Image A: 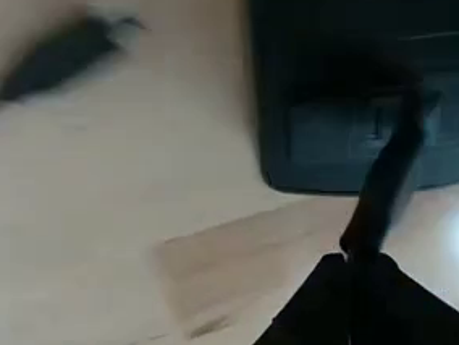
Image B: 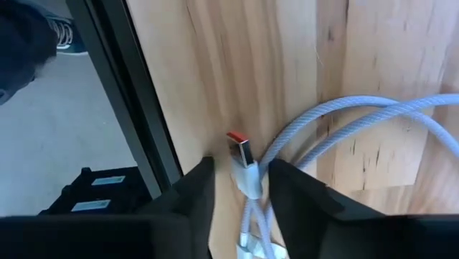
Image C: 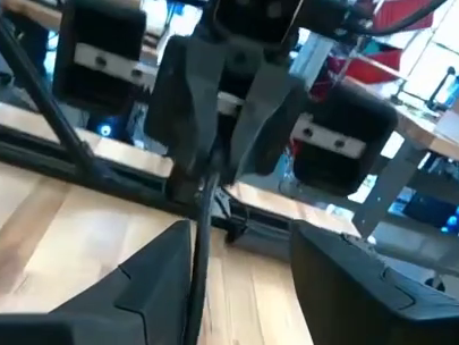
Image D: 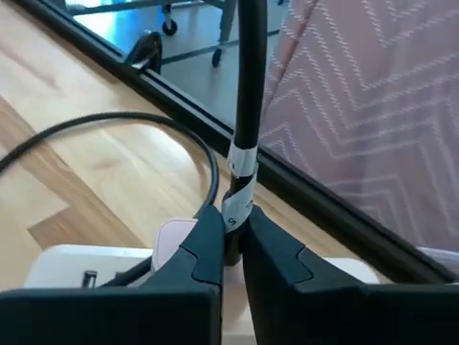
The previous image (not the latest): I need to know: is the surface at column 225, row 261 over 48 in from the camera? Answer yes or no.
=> No.
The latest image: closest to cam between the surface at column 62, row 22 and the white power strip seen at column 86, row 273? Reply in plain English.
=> Closer: the white power strip seen at column 86, row 273
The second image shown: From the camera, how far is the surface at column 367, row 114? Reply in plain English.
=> 4 in or so.
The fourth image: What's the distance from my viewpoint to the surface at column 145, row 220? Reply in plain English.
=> Estimated at 7 in.
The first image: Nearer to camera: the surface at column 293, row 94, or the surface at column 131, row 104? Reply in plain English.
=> The surface at column 293, row 94 is nearer.
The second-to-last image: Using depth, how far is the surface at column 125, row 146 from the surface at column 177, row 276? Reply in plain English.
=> Looks like 26 in.
